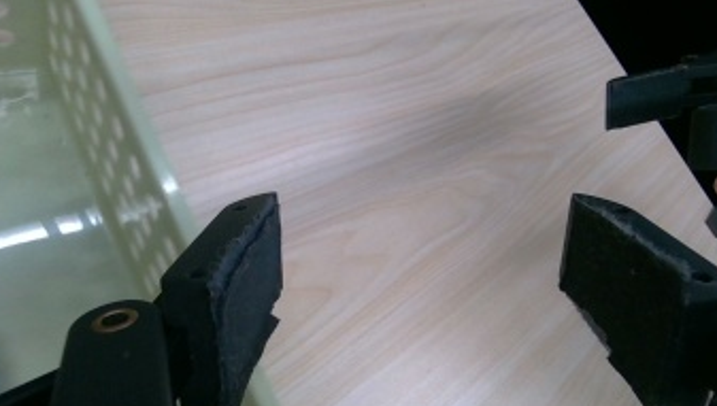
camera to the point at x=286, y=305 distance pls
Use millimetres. 232 mm
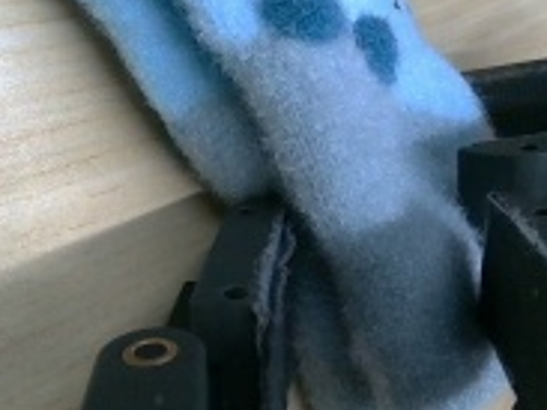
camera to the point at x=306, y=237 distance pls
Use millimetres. 99 mm
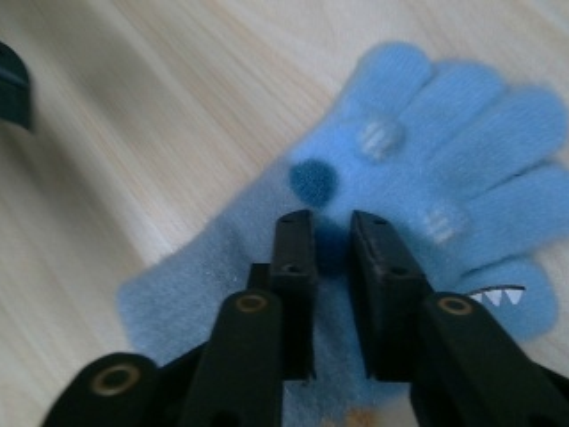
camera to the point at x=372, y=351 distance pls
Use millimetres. 71 mm
